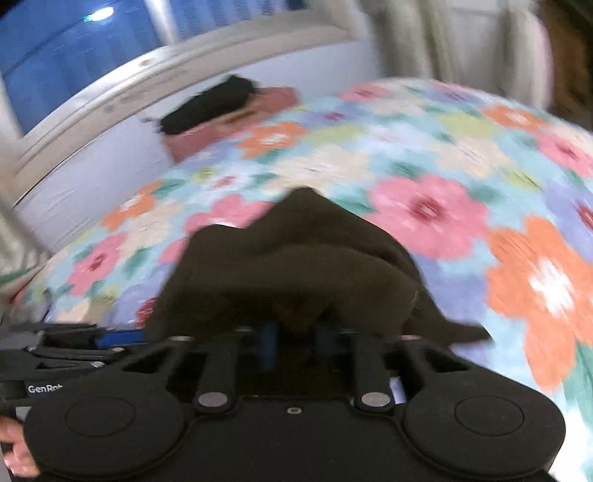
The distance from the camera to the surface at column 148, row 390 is 0.056 meters.
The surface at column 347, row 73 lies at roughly 1.049 meters from the camera.
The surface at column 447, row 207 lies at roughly 0.278 meters from the camera.
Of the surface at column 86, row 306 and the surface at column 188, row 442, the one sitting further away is the surface at column 86, row 306.
